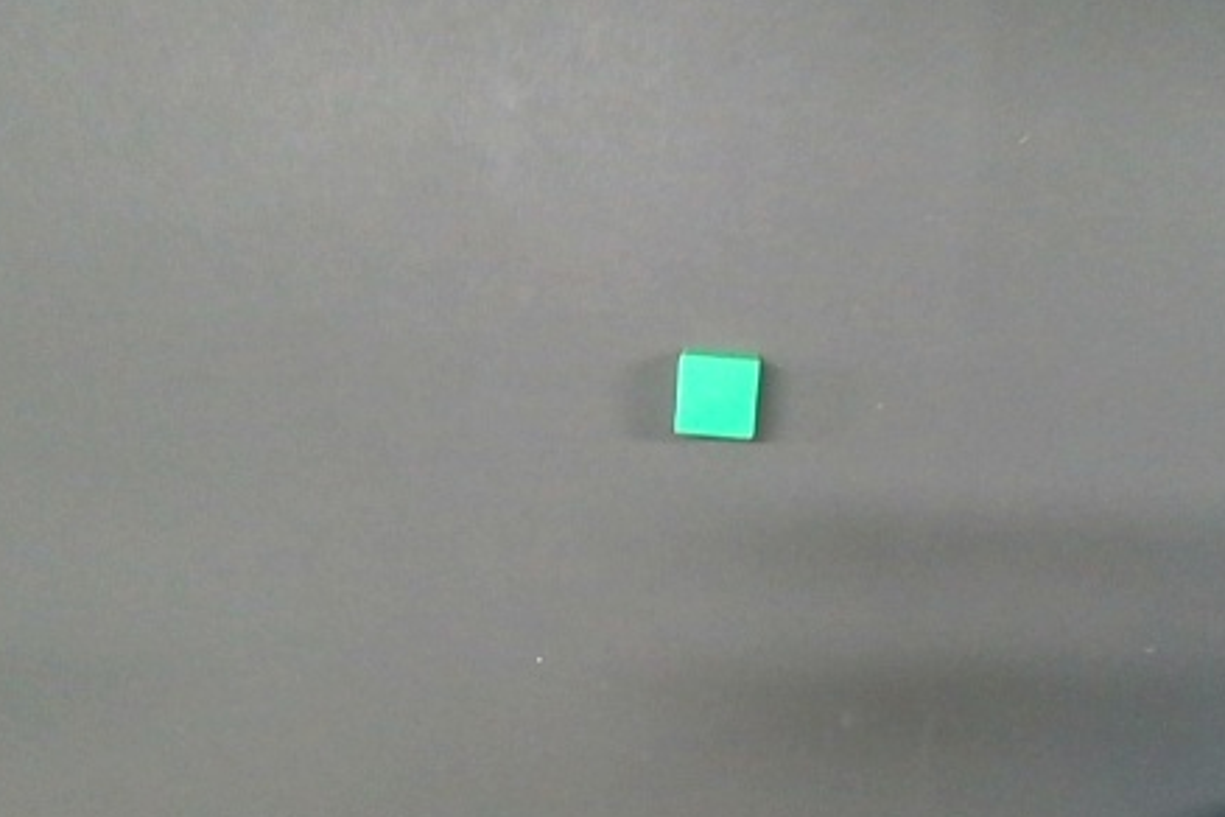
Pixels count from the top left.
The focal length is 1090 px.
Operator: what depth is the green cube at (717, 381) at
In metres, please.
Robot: Looking through the camera, the green cube at (717, 381) is about 0.492 m away.
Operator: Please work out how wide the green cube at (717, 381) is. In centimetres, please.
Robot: To grasp the green cube at (717, 381), the gripper must open about 3.6 cm.
